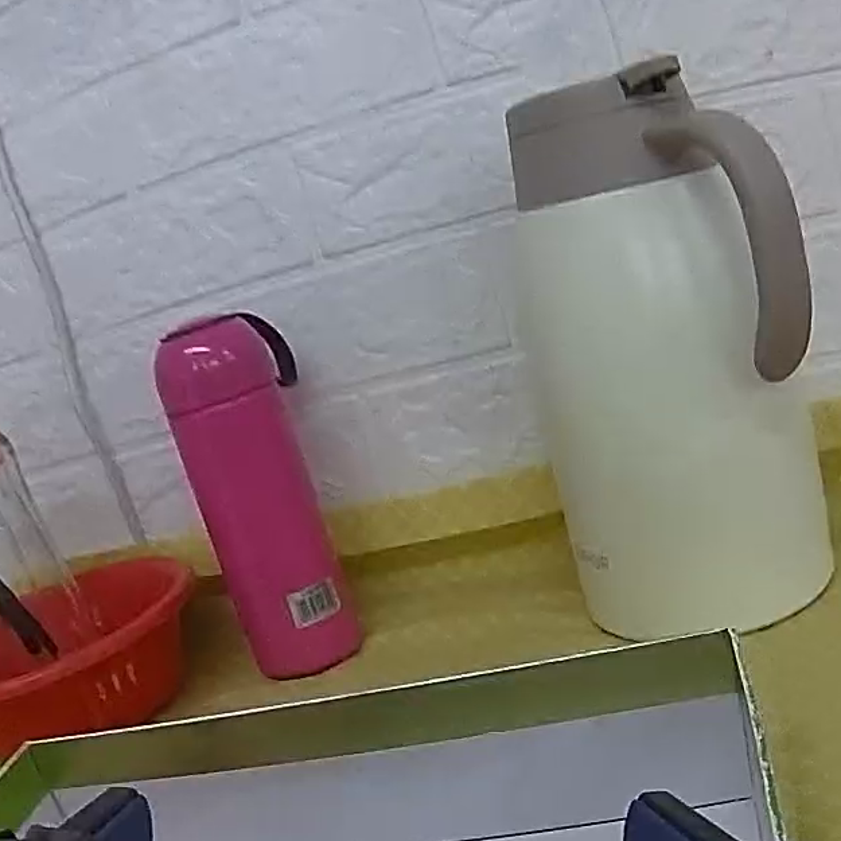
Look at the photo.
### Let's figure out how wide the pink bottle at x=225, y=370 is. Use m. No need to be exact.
0.06 metres

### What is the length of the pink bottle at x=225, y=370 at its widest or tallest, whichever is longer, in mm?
196 millimetres

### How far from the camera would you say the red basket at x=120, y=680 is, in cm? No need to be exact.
51 centimetres

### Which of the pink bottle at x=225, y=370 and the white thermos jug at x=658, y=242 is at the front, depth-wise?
the white thermos jug

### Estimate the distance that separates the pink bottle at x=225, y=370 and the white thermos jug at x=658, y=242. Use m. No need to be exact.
0.23 metres

